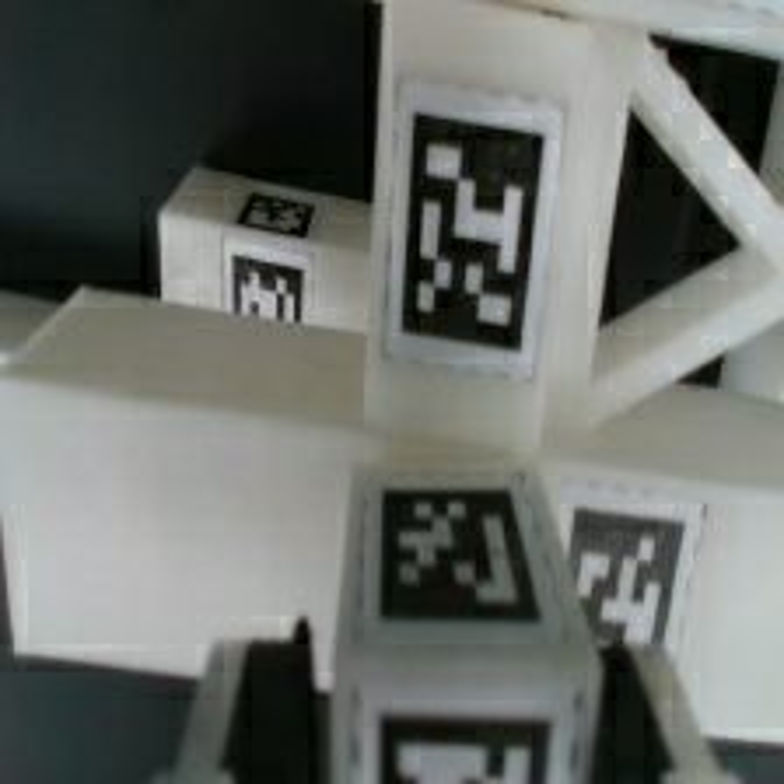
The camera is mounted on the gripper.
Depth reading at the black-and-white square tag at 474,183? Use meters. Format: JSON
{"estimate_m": 0.087}

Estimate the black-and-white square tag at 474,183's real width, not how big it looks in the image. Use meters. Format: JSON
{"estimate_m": 0.024}

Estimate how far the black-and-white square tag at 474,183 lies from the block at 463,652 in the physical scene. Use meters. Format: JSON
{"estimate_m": 0.042}

